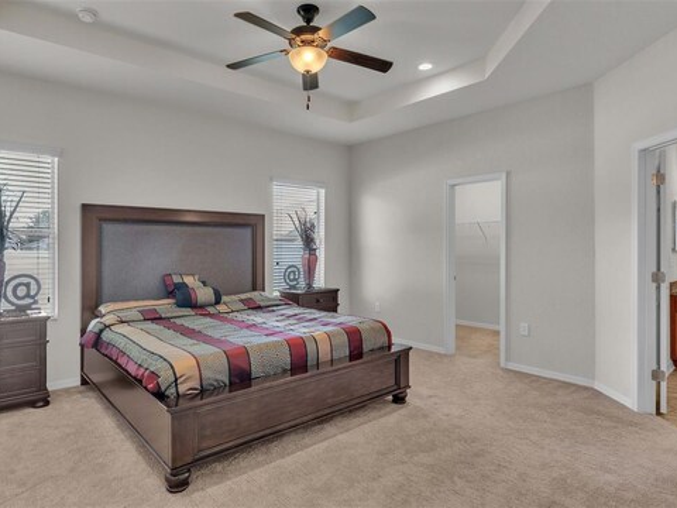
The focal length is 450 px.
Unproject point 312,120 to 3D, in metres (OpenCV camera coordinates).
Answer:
(-0.31, -1.51, 5.09)

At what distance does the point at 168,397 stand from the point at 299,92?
337 centimetres

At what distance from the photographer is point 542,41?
3.31m

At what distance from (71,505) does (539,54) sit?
165 inches

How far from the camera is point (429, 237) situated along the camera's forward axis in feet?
17.9

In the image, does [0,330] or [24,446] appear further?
[0,330]

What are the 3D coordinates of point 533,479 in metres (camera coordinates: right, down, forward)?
(1.07, 1.24, 2.54)

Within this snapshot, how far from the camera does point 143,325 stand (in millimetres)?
3526

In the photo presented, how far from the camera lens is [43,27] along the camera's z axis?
307 cm

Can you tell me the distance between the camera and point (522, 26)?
10.6 ft

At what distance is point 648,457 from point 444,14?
10.4 ft

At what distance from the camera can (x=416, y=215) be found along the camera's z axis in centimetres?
559

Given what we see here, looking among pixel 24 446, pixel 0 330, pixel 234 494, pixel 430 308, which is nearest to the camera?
pixel 234 494

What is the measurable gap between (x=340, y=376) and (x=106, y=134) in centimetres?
310

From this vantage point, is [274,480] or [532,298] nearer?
[274,480]

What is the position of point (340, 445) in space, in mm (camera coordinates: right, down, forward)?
(8, 1217, 2867)

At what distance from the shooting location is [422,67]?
421 centimetres

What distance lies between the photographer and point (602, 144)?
4.02 m

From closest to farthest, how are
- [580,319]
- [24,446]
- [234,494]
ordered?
[234,494] → [24,446] → [580,319]

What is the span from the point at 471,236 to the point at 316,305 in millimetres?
3327

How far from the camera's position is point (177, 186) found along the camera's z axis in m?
4.59

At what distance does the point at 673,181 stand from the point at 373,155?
328 cm

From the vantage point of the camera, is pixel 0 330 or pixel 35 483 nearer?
pixel 35 483
